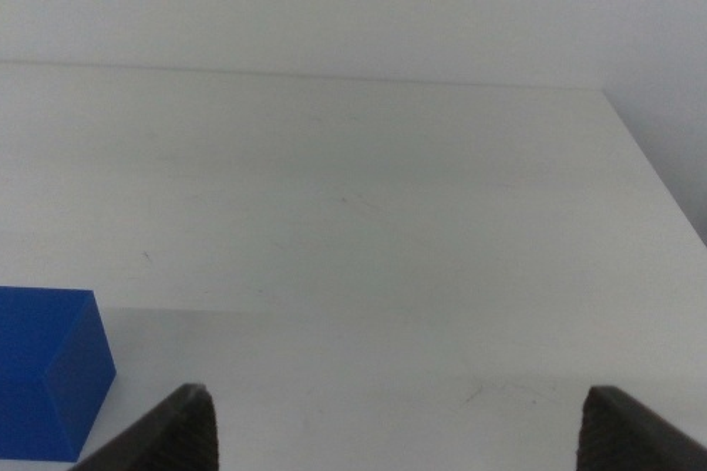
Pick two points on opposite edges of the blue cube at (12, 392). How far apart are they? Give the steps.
True size ~ 7.0 cm
Endpoints: (10, 458), (17, 287)
Size in pixels = sqrt((17 - 10)**2 + (458 - 287)**2) = 171 px
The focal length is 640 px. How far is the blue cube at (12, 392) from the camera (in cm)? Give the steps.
Depth = focal length * true size / size in pixels = 640 * 7.0 / 171 = 26.2 cm
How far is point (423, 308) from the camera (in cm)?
35.5
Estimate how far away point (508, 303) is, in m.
0.360
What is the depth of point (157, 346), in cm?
32.3
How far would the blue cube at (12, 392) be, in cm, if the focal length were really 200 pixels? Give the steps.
Depth = focal length * true size / size in pixels = 200 * 7.0 / 171 = 8.2 cm
